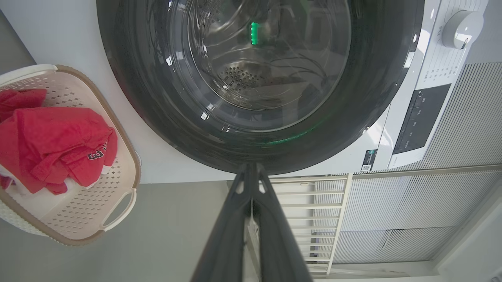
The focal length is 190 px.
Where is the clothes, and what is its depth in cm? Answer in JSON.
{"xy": [51, 137], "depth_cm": 29.2}
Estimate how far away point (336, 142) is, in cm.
35.1
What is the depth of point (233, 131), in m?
0.39
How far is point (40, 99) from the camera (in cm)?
32.9
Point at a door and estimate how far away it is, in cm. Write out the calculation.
Position in the image: (157, 98)
Opposite edges: (122, 87), (399, 87)
Apparent span = 399 - 122 = 277 px
Actual span ≈ 45.3 cm
Distance = focal length × actual span / apparent span = 190 × 45.3 / 277 = 31.1 cm
